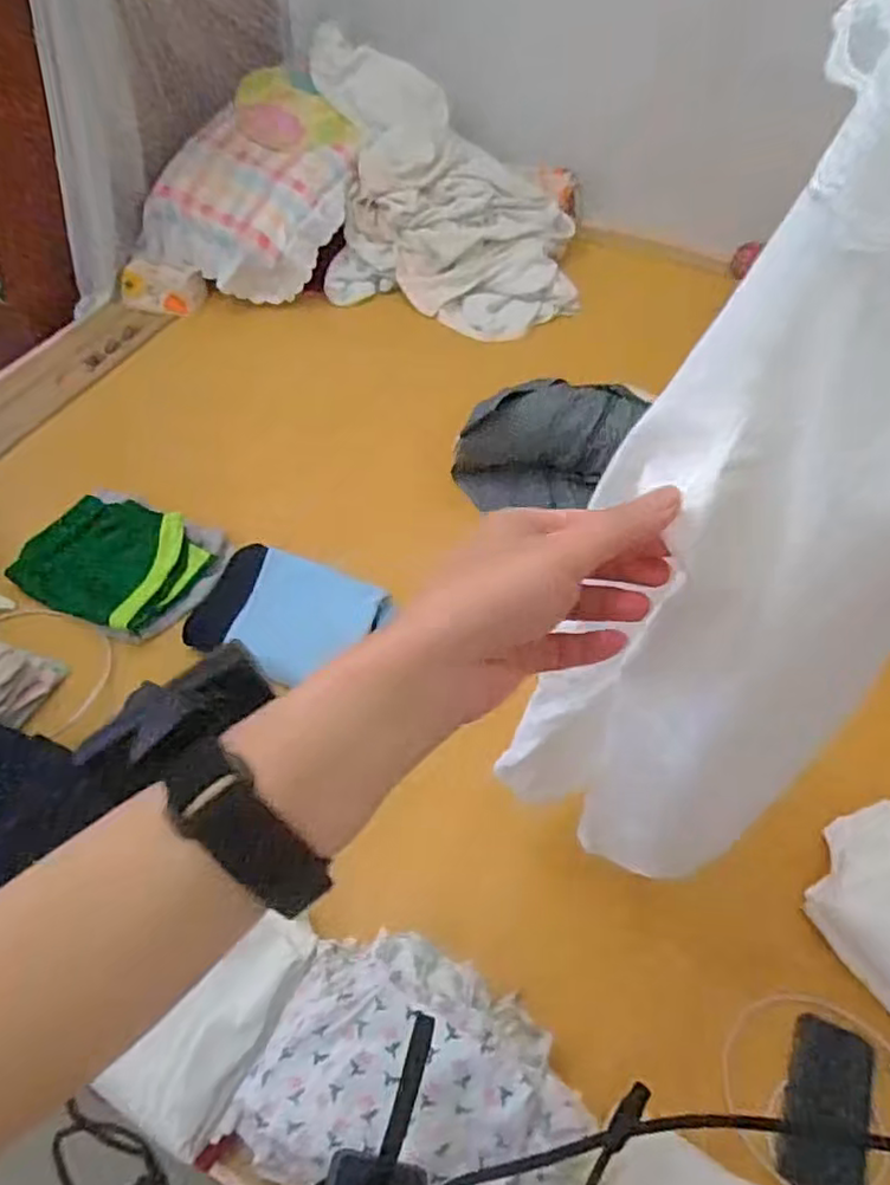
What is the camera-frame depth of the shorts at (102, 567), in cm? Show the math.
Edge pixels: (35, 533), (203, 595)
Actual span across the line of sight ≈ 26.5 cm
Apparent span = √((203 - 35)² + (595 - 533)²) = 179 px
Focal length ≈ 750 px
Distance = focal length · actual span / apparent span = 750 · 26.5 / 179 = 111.0 cm
